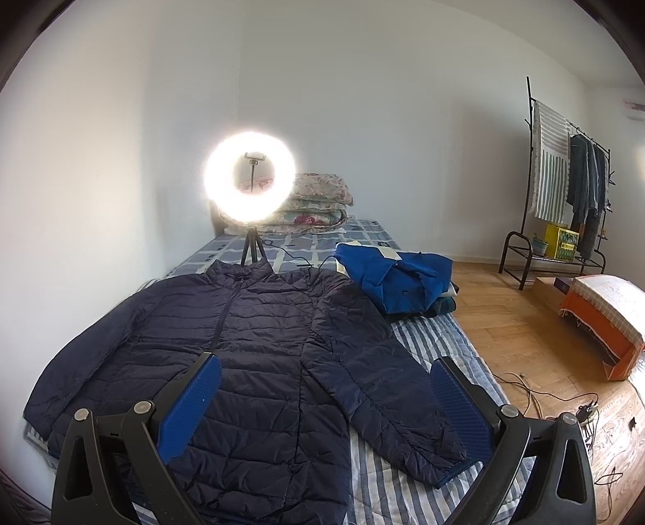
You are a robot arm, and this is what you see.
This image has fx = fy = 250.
**I want to know how far the surface at (287, 82) is from the camera. Answer in cm.**
I'd estimate 138.8 cm.

**I want to know how far the surface at (151, 97) is from the camera. Answer in cm.**
I'd estimate 57.5 cm.

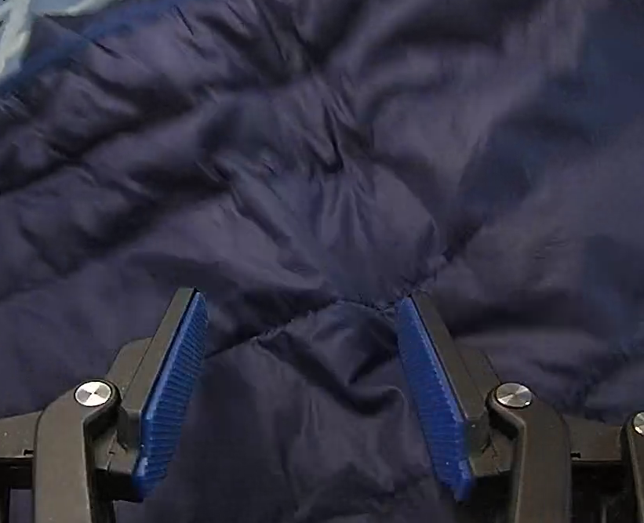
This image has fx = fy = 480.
**I want to know how far the surface at (150, 354) is from the camera. Answer in cm.**
I'd estimate 8.6 cm.

**I want to know how far the surface at (379, 158) is from the camera. Answer in cm.**
I'd estimate 17.2 cm.

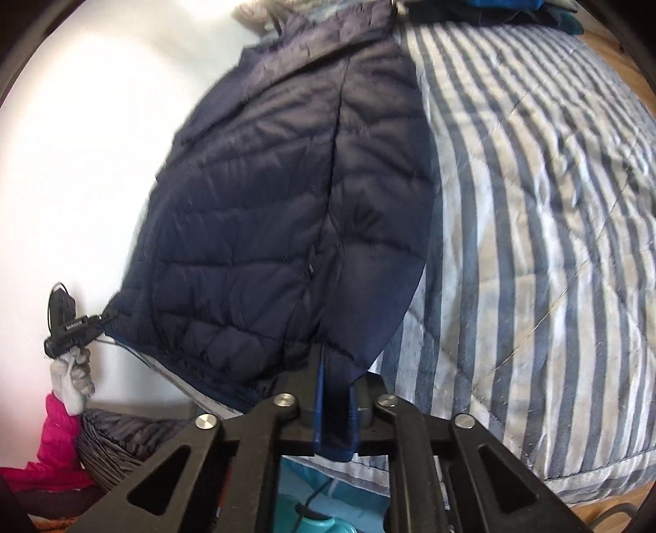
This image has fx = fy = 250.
**I want to know how far the surface at (408, 336) is from the camera. Answer in cm.**
I'd estimate 13.0 cm.

**I want to know how far the surface at (397, 345) is from the camera. Answer in cm.**
I'd estimate 13.3 cm.

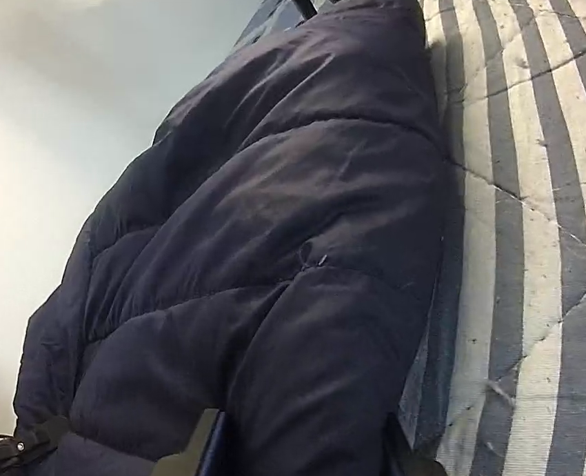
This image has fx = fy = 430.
**I want to know how far the surface at (105, 163) is from the camera. Answer in cm.**
I'd estimate 56.4 cm.

**I want to know how far the surface at (55, 52) is from the camera. Answer in cm.**
I'd estimate 57.2 cm.

